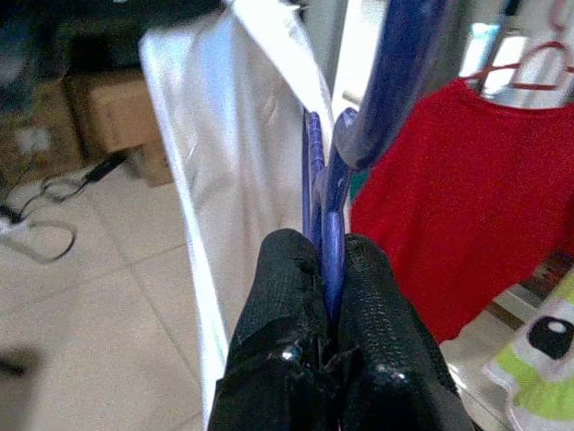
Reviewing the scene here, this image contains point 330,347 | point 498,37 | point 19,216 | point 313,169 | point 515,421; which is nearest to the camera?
point 330,347

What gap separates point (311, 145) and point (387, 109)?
60mm

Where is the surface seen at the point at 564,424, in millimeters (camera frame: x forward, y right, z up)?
(606, 456, -345)

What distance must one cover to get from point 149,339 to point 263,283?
0.98 metres

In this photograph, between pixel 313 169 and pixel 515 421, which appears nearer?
pixel 313 169

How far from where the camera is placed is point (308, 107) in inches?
4.89

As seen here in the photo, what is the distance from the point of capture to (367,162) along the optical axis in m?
0.06

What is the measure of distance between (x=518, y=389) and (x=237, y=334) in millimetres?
817

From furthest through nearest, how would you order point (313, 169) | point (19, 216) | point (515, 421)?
point (19, 216) → point (515, 421) → point (313, 169)

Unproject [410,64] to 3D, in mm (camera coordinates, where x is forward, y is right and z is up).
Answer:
(51, 17, 21)

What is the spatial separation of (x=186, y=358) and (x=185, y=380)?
5.2 centimetres

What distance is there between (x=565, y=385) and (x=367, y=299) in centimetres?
74.1

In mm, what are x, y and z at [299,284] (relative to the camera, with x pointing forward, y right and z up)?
(69, 3, -13)

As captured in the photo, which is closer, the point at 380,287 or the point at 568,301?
the point at 380,287

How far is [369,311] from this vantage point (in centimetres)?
6.4

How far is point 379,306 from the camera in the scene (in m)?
0.07

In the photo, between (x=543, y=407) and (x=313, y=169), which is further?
(x=543, y=407)

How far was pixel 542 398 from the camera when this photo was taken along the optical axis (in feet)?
2.08

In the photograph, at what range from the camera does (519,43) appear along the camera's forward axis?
1.586 feet

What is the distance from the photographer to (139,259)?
44.79 inches

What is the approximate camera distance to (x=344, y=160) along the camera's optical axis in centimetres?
6.4

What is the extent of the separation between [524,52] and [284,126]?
48.7 cm

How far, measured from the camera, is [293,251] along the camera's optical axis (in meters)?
0.08
